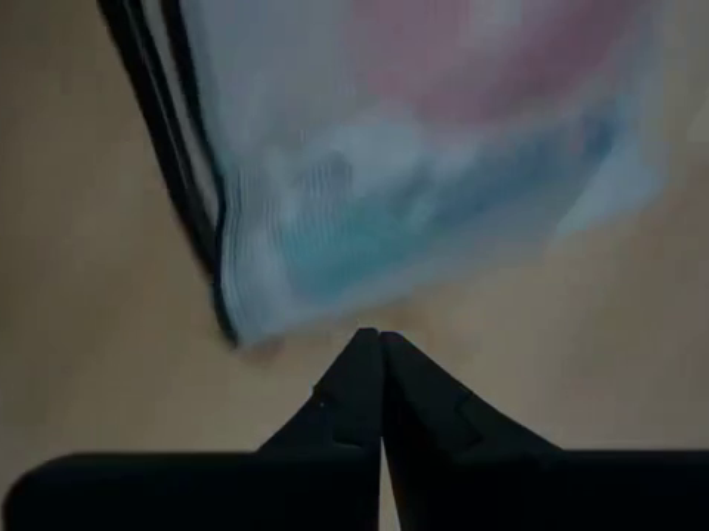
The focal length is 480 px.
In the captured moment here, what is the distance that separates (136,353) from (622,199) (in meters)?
0.259

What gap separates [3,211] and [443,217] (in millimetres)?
226

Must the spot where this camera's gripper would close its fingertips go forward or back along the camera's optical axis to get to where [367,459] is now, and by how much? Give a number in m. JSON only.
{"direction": "back", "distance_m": 0.073}

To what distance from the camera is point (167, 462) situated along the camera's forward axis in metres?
0.034

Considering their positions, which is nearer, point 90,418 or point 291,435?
point 291,435

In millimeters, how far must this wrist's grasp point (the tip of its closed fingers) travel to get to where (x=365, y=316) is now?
131

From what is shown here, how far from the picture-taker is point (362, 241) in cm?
24.2

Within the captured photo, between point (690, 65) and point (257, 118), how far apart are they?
0.745 ft

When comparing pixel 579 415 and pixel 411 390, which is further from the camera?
pixel 579 415

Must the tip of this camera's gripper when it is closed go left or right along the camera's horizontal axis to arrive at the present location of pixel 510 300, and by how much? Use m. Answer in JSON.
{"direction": "right", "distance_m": 0.072}

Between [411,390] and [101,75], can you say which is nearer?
[411,390]

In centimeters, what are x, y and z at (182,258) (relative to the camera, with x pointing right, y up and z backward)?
(-8.8, 0.3, -23.9)

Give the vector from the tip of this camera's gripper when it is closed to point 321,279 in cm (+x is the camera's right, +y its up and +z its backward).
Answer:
(-2.3, 1.3, -13.1)

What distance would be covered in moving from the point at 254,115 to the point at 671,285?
0.229m

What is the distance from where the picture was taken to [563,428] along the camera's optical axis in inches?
9.51

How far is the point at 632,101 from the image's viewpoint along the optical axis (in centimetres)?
25.2

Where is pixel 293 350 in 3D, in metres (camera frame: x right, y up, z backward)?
(-0.031, -0.043, -0.239)

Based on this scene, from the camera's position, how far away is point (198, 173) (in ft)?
0.793

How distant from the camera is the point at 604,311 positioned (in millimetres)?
245

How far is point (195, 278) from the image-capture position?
0.239m

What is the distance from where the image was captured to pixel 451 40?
0.250 m

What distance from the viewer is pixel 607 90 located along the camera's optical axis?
0.252m

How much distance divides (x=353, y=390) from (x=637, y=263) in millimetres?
226

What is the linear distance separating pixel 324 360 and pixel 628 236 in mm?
167

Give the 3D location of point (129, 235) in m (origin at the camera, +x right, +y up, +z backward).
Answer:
(-0.115, 0.015, -0.239)
